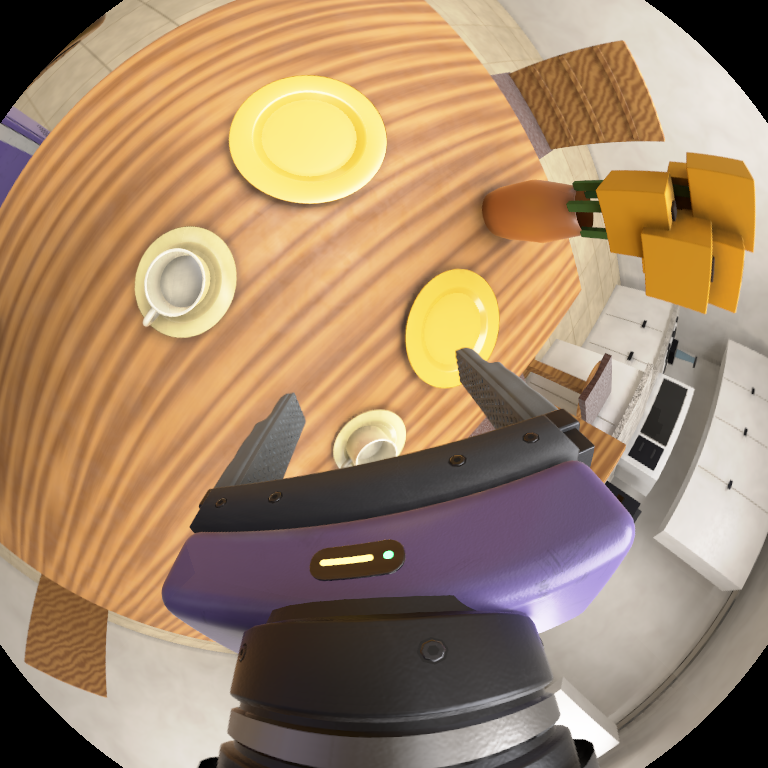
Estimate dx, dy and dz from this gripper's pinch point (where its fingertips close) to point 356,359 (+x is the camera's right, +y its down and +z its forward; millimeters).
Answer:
(-46, -47, 321)

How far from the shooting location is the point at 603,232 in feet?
1.034

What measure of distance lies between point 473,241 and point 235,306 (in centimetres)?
48.0

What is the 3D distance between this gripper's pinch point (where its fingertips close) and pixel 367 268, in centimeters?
33.4

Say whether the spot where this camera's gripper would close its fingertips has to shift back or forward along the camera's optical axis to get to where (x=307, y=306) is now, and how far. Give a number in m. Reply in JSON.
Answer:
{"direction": "forward", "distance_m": 0.246}

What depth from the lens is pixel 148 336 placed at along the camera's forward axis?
1.064 ft

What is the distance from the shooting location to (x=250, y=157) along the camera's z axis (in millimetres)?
283

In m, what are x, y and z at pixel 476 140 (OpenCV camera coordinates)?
(0.204, -0.536, 0.427)

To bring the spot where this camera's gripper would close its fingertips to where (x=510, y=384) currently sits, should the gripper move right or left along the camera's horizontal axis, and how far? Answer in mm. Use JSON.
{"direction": "right", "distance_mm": 60}

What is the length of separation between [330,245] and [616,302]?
3.527m

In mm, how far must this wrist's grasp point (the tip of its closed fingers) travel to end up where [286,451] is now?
72

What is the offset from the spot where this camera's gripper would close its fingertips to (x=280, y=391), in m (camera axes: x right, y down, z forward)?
(-0.175, 0.011, 0.278)

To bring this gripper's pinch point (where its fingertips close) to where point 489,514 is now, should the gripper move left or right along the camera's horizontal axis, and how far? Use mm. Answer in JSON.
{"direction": "right", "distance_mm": 25}

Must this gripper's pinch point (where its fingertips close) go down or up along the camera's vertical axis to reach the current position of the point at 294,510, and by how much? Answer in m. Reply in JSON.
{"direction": "down", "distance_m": 0.030}

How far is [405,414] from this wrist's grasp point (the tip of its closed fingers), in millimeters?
430

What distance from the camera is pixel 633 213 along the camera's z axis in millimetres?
201

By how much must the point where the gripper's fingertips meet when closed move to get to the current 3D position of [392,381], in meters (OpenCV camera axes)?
(0.022, -0.007, 0.375)

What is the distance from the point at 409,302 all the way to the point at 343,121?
364 millimetres

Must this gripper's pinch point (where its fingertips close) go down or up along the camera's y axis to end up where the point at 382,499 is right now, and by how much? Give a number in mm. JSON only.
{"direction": "down", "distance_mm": 25}

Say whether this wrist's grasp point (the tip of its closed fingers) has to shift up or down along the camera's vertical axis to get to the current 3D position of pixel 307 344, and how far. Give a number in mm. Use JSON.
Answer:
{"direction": "up", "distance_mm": 69}
